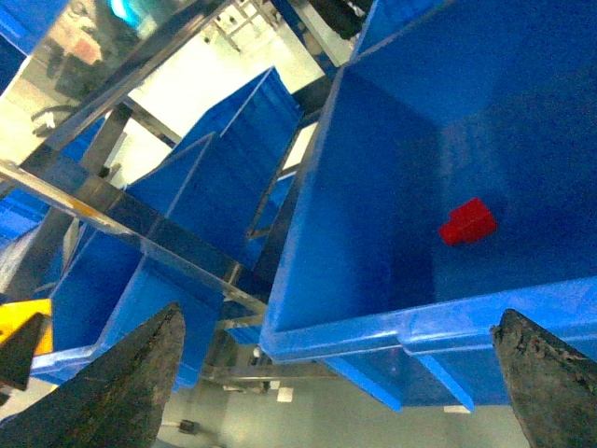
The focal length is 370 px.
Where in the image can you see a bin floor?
[392, 187]

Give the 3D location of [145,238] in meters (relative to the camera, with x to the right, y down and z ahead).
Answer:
(-0.194, 0.009, 0.446)

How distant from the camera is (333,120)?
0.492 metres

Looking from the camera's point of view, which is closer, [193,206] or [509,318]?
[509,318]

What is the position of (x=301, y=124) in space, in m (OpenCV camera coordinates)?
(-0.016, -0.319, 1.113)

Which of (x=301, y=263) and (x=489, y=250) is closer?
(x=301, y=263)

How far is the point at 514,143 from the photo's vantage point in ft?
1.649

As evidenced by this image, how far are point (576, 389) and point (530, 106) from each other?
0.562m

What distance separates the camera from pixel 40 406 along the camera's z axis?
0.064 meters

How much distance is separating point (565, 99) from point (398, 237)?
0.285 metres

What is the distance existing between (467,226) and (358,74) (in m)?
0.306

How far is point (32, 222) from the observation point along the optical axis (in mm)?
1084

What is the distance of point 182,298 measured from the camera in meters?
0.610

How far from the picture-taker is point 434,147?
1.952 ft

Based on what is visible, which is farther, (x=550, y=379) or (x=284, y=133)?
(x=284, y=133)

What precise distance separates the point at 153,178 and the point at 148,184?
0.029 meters

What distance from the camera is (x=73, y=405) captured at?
0.207 feet

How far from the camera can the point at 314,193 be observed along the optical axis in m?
0.401
